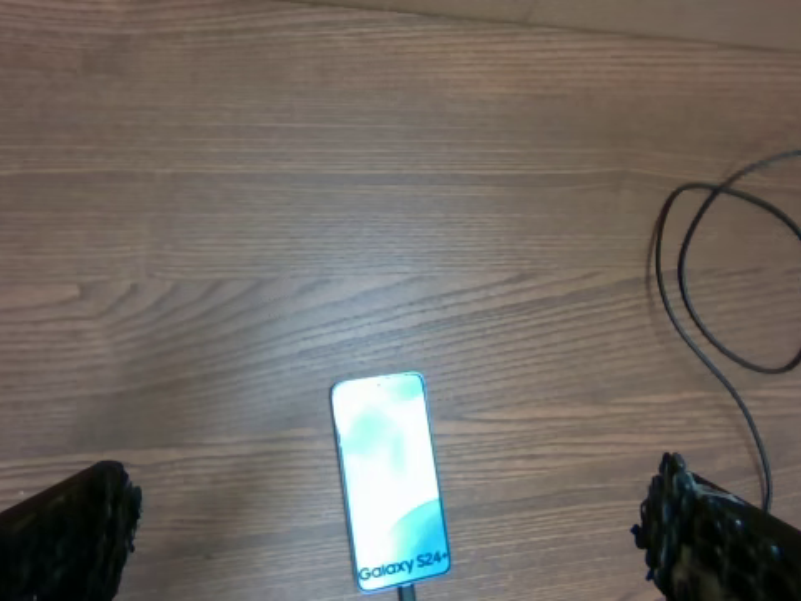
Q1. The gripper tips — how far from the phone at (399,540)?
A1. It's 35.0 cm.

